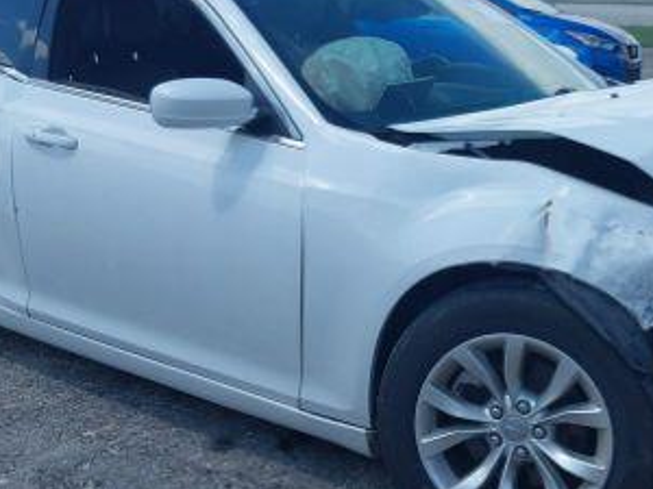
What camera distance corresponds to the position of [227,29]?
4.19 metres

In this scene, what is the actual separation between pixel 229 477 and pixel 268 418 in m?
0.27

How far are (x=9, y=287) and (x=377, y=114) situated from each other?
164 centimetres

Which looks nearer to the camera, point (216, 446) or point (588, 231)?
point (588, 231)

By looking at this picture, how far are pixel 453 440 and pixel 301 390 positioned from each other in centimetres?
56

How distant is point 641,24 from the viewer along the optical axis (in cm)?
2595

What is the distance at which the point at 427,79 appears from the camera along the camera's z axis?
4.35m

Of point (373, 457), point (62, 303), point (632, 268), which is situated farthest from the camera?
point (62, 303)

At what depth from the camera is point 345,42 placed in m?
4.28

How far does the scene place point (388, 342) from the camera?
372 centimetres

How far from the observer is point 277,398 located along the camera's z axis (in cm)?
398

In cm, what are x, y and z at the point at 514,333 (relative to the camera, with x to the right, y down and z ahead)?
(50, 24, 338)

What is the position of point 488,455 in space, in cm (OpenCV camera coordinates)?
(45, 59, 357)

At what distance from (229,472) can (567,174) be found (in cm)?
152

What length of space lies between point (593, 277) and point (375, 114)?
107 cm

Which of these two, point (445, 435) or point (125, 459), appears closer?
point (445, 435)

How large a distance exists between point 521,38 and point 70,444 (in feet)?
7.54

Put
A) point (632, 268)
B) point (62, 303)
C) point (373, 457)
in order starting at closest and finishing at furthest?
point (632, 268) → point (373, 457) → point (62, 303)

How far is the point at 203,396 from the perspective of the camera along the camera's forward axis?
4.24 meters

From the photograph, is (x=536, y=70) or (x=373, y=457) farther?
(x=536, y=70)

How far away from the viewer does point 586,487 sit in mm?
3381

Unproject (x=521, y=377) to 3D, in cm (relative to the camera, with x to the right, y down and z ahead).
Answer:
(53, 36, 345)

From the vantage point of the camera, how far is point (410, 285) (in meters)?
3.59
